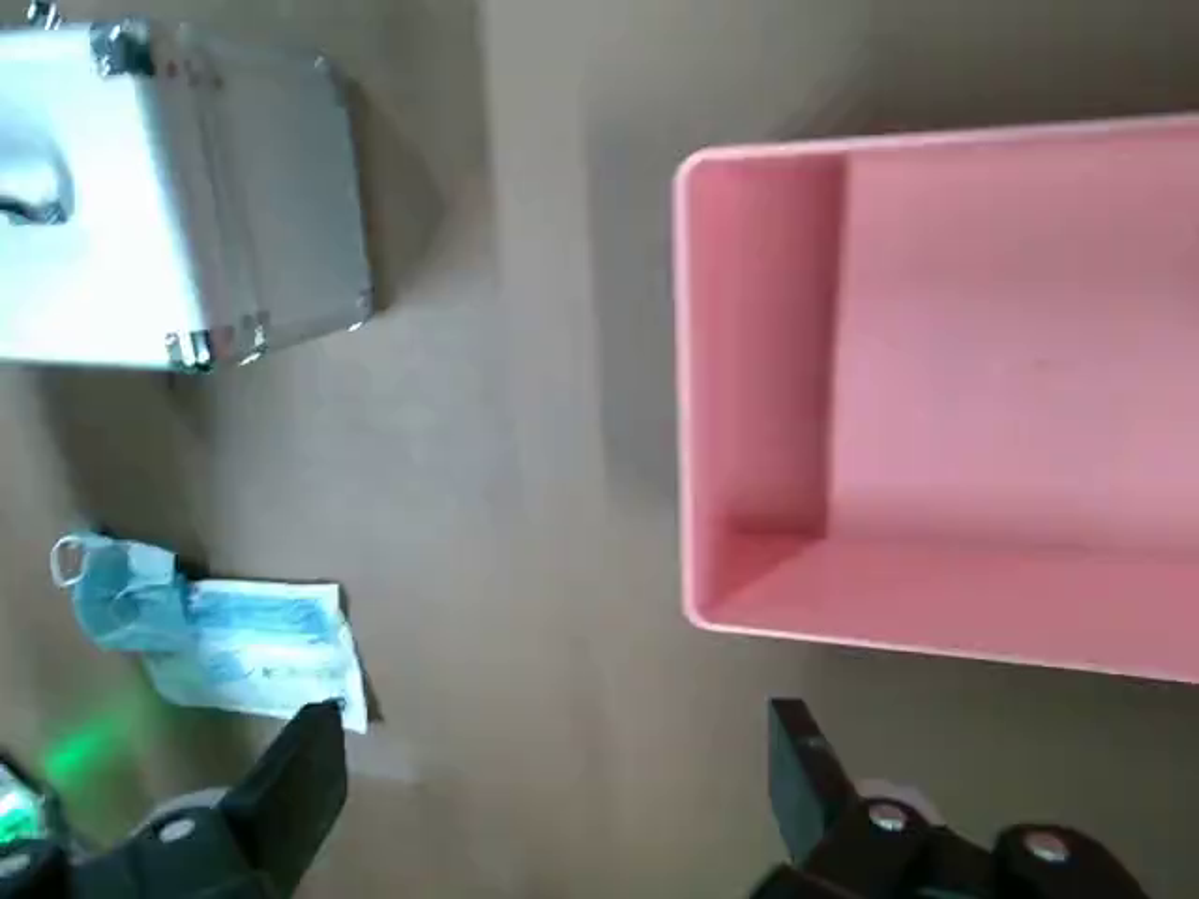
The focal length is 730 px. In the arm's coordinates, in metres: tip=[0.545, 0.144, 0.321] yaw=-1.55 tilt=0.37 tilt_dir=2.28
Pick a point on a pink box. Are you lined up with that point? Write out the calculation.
Pink box: at (939, 328)
Spot straight below the gripper: (736, 376)
Gap right in the picture ~ 0.107 m
Gap up in the picture ~ 0.033 m
Picture right, in the arm's axes = (cos(yaw), sin(yaw)) = (cos(-1.55), sin(-1.55)) = (0.021, -1.000)
Picture up, in the arm's axes = (-sin(yaw), cos(yaw)) = (1.000, 0.021)
Move = gap right * picture right + gap up * picture up = 0.107 * (0.021, -1.000) + 0.033 * (1.000, 0.021) = (0.035, -0.106) m
New position = tip + move = (0.545, 0.144) + (0.035, -0.106) = (0.580, 0.038) m
Length of the move = sqrt(0.035**2 + (-0.106)**2) = 0.112 m
Lined up (within 0.02 m)? 0.112 >= 0.02, so no
